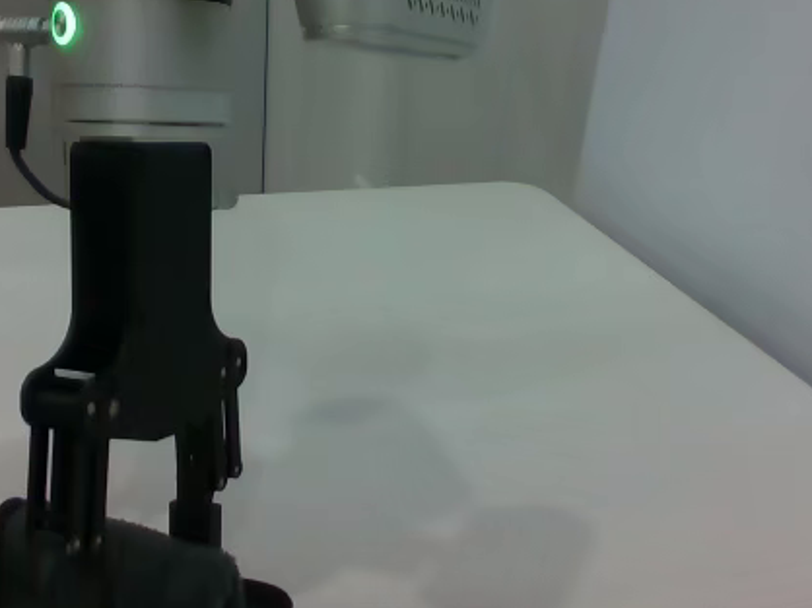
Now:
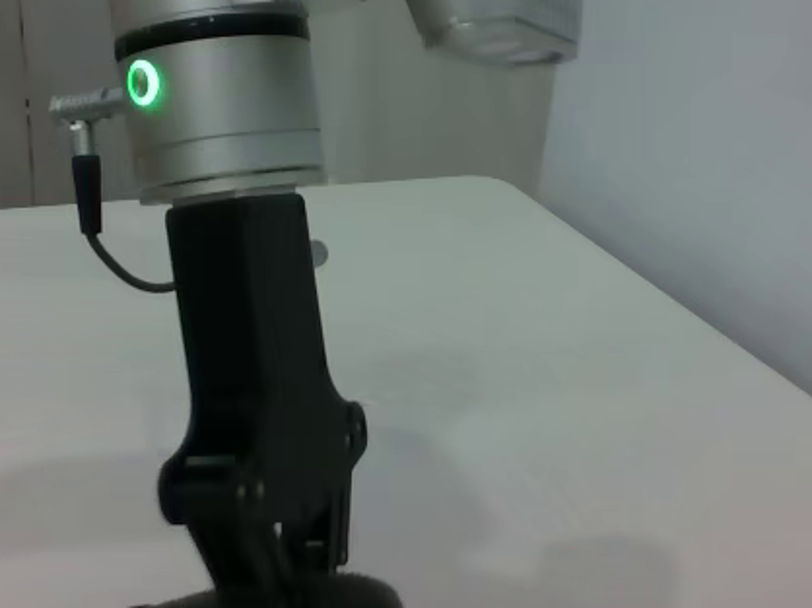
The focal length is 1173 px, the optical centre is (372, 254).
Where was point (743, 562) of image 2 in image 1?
[781, 579]
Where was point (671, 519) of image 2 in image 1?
[707, 534]
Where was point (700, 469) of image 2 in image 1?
[737, 483]
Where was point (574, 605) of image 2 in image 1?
out of view
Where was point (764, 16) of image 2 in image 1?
[807, 24]
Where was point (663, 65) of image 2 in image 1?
[702, 72]
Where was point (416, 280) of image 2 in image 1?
[450, 286]
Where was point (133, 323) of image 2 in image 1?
hidden
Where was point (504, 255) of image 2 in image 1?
[538, 262]
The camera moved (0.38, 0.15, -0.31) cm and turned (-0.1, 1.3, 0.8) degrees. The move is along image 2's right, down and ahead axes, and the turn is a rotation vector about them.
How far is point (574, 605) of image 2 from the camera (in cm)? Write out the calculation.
In image 1: out of view, so can't triangulate
Estimated depth ≈ 45.3 cm
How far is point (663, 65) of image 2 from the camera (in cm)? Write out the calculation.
In image 1: (702, 72)
Lens distortion: small
Without the rotation = (702, 72) rotated by (0.1, -1.3, -0.8) degrees = (671, 67)
Parallax in x = 671 - 663 = 8 px, too small to triangulate
Estimated depth ≈ 76.4 cm
